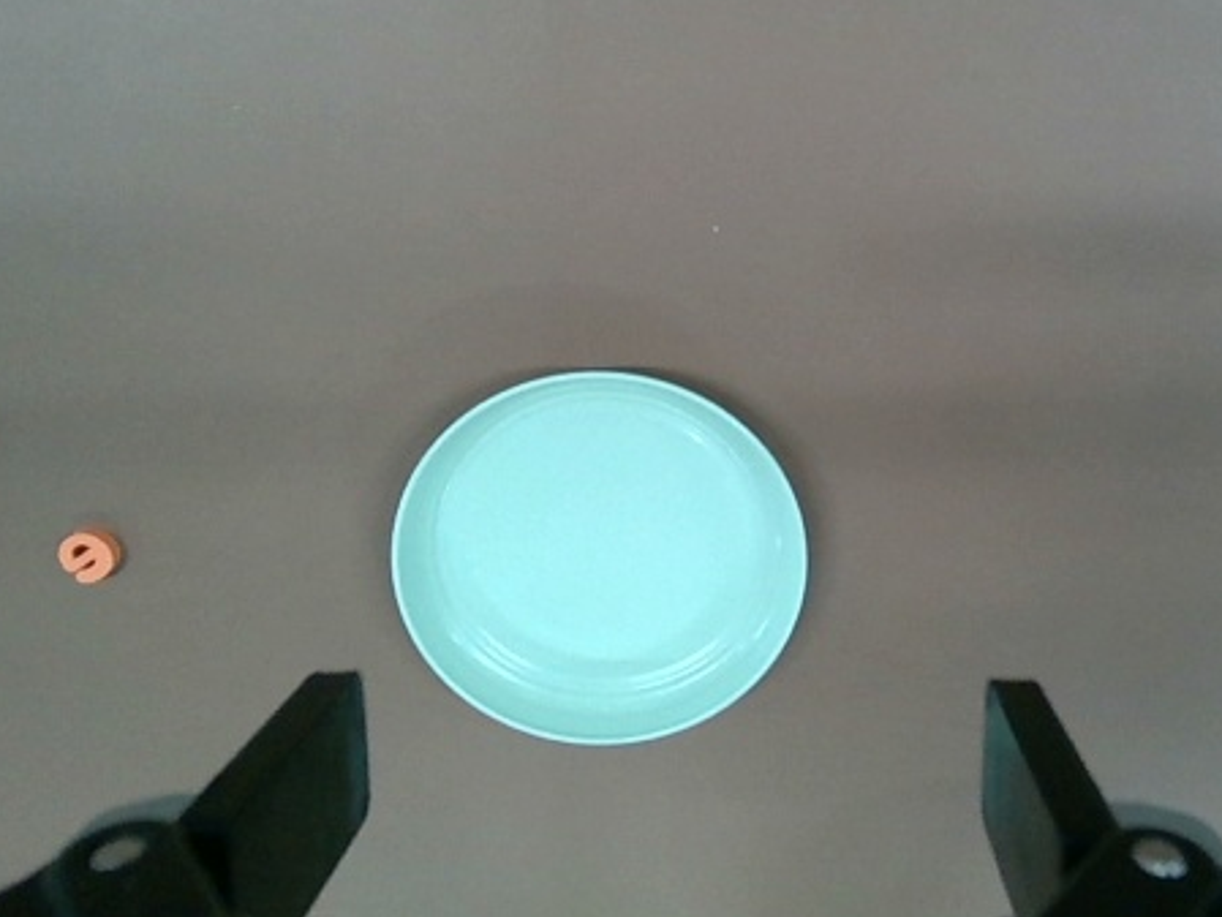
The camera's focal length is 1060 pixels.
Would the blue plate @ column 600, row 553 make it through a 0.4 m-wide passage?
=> yes
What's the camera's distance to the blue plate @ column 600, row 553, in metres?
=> Depth: 0.523 m.
